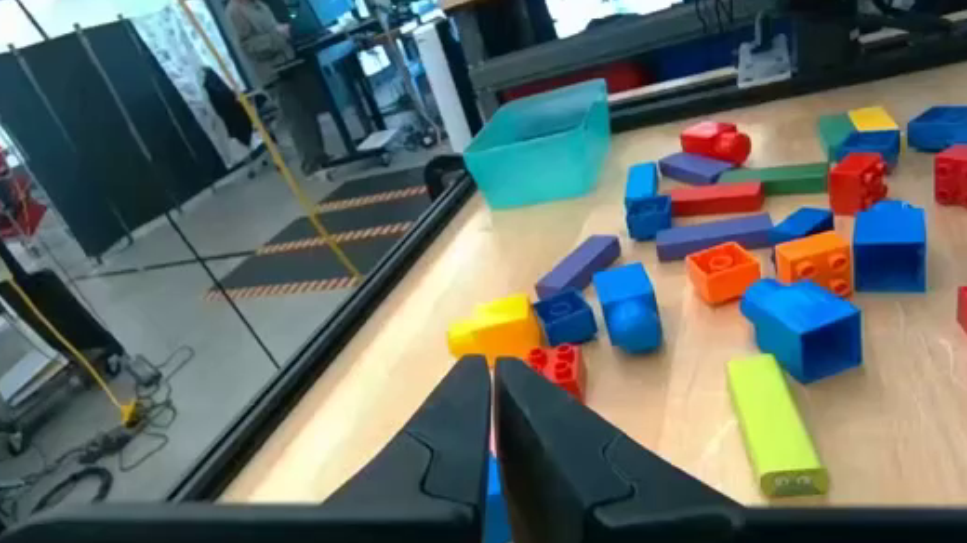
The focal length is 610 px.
Operator: Which one's further back, the blue brick @ (622, 285) or the small red block @ (720, 198)?
Robot: small red block
Operator: For my lab report, what is the width of the blue brick @ (622, 285), in m? Leave out the unit.
Robot: 0.030
Operator: Give me the range from the camera to the blue square block @ (564, 313). Measure in m. Leave out the unit.
Robot: 0.373
